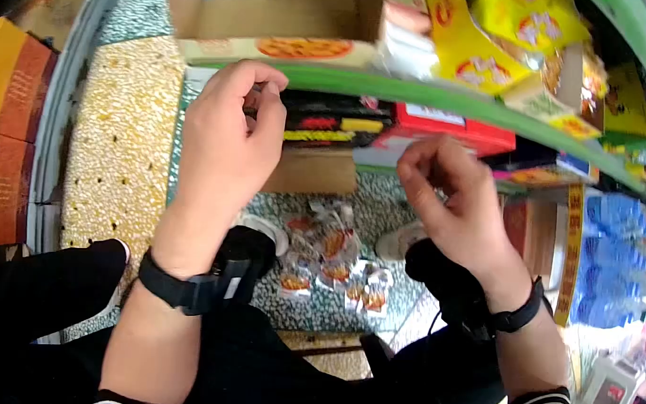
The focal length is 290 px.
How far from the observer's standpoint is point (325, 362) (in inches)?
29.43

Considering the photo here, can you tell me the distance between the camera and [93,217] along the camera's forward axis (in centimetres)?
64.9

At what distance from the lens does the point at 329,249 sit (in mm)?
689

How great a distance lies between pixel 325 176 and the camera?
0.767 m

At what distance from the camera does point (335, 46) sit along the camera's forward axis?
253 millimetres

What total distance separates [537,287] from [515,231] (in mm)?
636

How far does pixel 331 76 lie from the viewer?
1.219ft

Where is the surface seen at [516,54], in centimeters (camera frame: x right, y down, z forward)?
(20.1, -14.7, 21.7)

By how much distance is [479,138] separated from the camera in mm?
443

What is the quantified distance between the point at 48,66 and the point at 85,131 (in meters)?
0.252

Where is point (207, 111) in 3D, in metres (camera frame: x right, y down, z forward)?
(-0.073, -0.060, 0.174)

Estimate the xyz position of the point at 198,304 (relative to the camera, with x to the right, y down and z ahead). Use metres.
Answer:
(-0.097, 0.082, 0.206)

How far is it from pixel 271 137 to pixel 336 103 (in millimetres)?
221

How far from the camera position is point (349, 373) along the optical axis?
754mm

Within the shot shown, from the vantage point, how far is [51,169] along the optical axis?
535 mm

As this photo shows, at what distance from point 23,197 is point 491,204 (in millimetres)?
933
